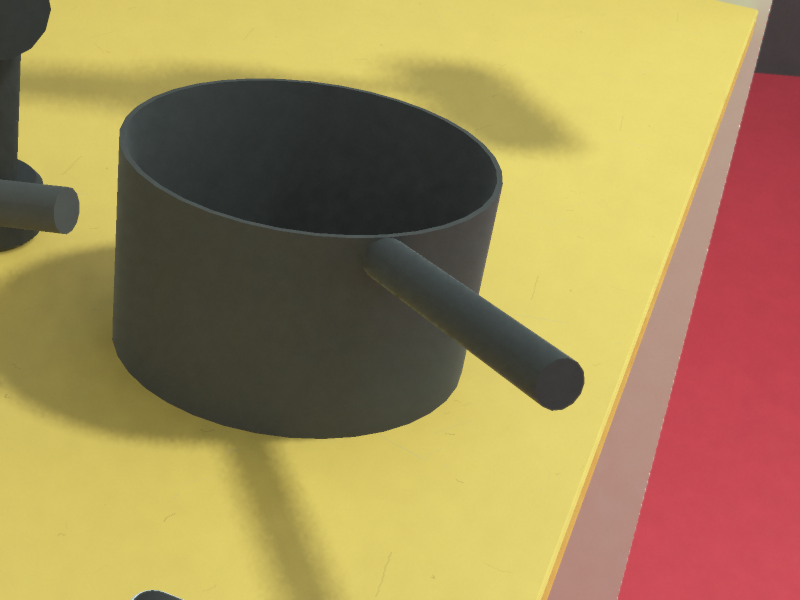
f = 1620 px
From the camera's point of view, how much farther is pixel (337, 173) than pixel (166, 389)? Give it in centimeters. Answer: 13.0 centimeters
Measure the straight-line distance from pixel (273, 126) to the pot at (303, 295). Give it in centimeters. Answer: 19.4 centimeters
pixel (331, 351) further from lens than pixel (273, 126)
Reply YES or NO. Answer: NO
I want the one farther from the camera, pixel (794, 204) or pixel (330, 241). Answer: Pixel (794, 204)
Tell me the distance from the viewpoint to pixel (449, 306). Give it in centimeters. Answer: 68.8 centimeters
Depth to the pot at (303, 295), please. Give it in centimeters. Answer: 77.0 centimeters
